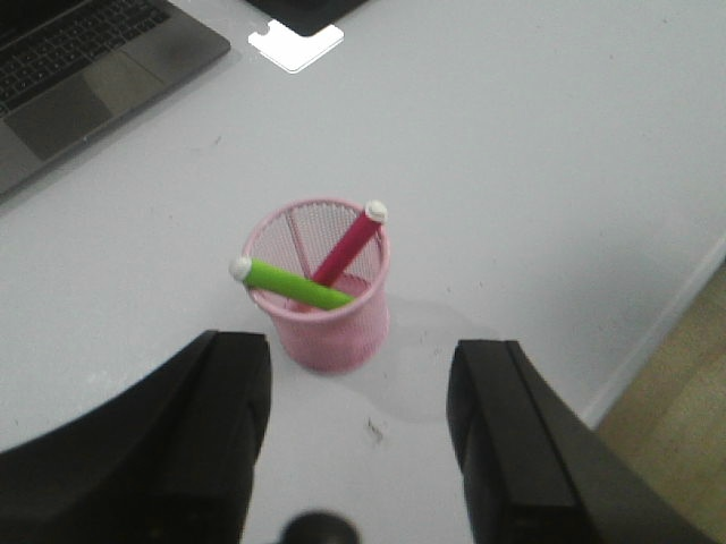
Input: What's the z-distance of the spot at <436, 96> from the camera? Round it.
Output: 53 cm.
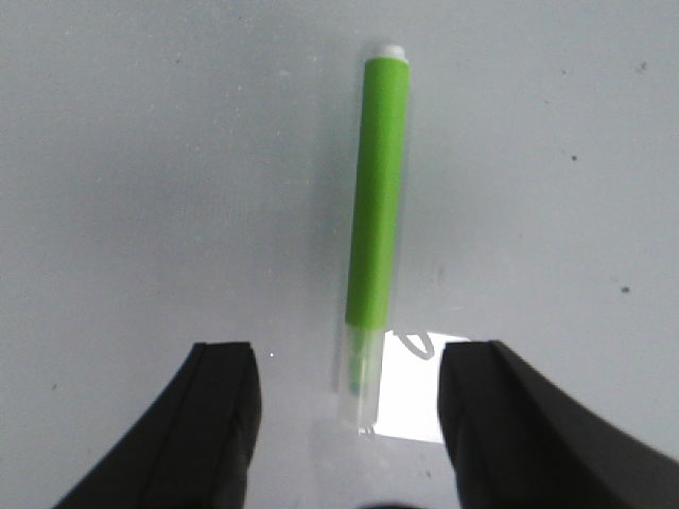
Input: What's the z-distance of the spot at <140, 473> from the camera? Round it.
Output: 8 cm.
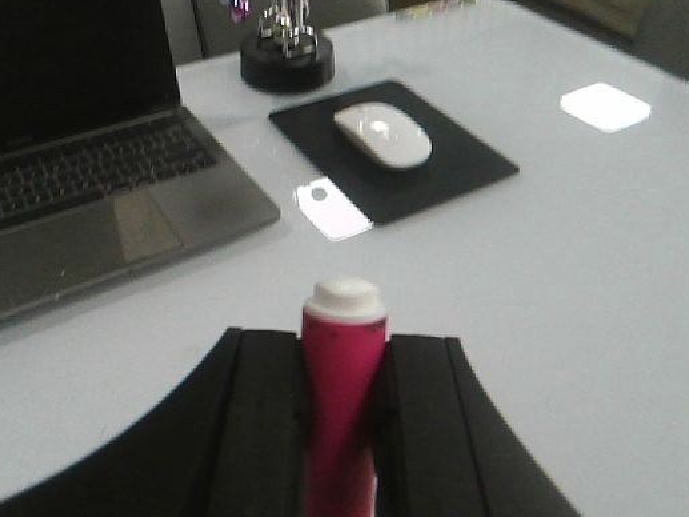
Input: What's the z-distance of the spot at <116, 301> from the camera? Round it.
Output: 46 cm.
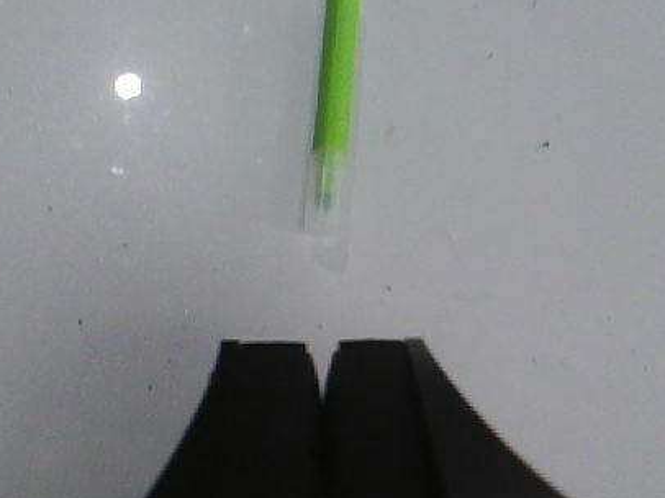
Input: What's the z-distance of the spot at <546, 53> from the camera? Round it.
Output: 39 cm.
